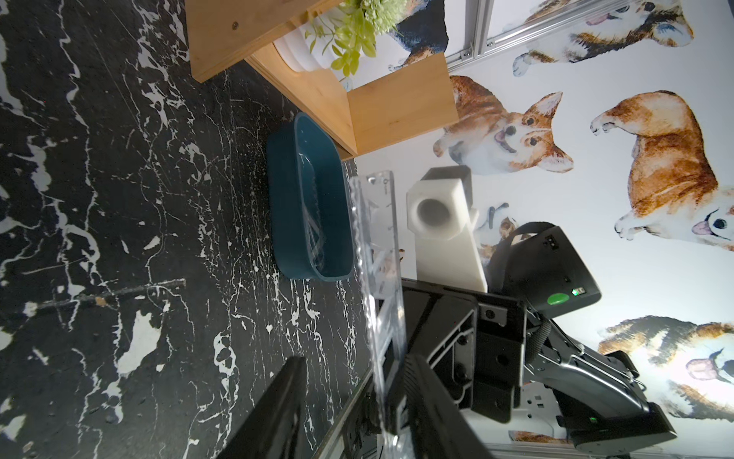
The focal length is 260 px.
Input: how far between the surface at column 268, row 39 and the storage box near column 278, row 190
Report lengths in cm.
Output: 16.6 cm
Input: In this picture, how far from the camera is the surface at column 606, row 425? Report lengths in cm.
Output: 33.8 cm
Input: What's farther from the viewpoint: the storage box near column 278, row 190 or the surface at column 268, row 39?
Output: The storage box near column 278, row 190
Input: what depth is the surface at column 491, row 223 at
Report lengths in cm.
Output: 73.3 cm
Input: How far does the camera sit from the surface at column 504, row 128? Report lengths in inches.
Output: 28.6 in
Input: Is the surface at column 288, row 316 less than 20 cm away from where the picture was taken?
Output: No
